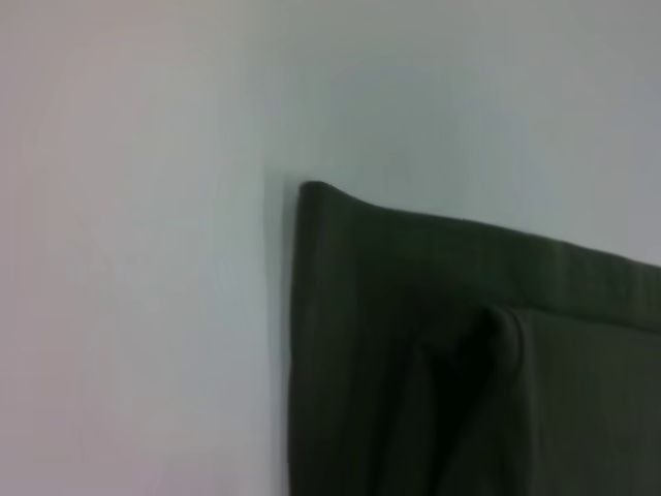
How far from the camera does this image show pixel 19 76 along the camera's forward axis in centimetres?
19.0

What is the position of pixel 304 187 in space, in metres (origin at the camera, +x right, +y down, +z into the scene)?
(-0.007, -0.024, 0.235)

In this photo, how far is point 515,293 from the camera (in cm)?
28.0

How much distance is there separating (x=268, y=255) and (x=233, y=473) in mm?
72

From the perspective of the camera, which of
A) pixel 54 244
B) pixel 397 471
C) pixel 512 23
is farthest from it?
pixel 512 23

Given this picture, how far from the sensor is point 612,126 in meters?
0.361

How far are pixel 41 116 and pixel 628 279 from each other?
0.925 ft

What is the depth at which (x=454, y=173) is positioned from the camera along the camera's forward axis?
28.2 centimetres

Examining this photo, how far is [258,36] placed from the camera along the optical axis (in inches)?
9.52

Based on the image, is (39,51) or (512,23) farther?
(512,23)

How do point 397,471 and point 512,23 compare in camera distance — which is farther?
point 512,23

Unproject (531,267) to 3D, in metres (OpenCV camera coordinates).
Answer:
(0.095, 0.007, 0.288)

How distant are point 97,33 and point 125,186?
52 mm

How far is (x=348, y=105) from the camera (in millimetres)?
258

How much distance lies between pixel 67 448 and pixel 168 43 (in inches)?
5.33

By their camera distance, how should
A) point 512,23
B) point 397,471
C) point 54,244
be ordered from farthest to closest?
point 512,23 → point 397,471 → point 54,244

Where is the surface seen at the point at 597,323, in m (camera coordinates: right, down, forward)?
(0.131, 0.034, 0.303)

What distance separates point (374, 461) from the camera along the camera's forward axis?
0.223m

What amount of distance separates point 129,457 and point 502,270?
174 mm

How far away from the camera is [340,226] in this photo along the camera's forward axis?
0.239 meters

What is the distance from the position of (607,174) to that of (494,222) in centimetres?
10.1

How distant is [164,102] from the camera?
213 mm
